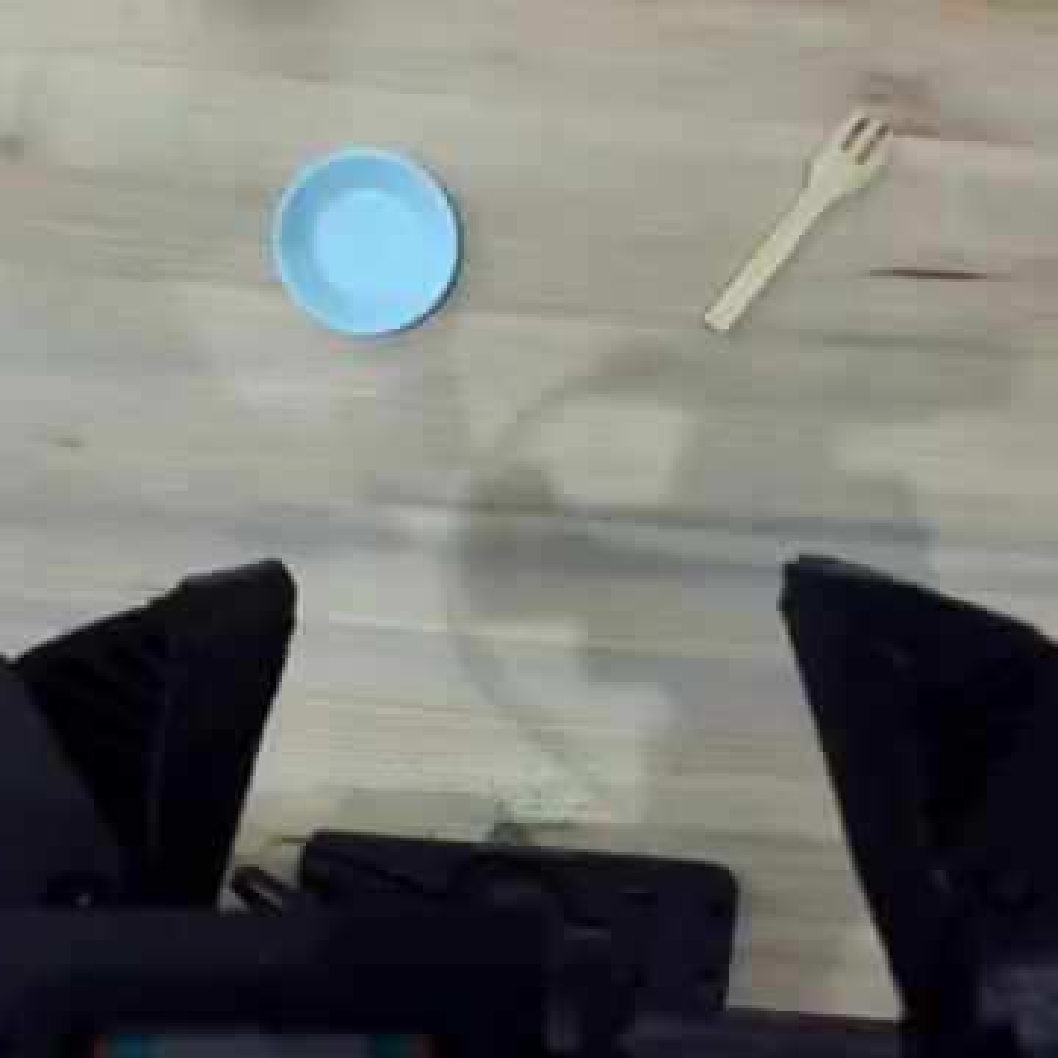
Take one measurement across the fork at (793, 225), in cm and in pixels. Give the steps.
Real size ~ 11.8 cm
Endpoints: (711, 329), (883, 113)
Apparent size = sqrt((883 - 711)**2 + (329 - 113)**2) = 276 px
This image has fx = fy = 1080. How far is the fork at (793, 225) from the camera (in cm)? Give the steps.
Depth = focal length * real size / apparent size = 1080 * 11.8 / 276 = 46.2 cm
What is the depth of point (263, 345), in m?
0.475
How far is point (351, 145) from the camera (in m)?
0.466
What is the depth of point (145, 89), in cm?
46.4
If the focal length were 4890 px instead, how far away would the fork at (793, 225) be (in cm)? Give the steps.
Depth = focal length * real size / apparent size = 4890 * 11.8 / 276 = 209.1 cm
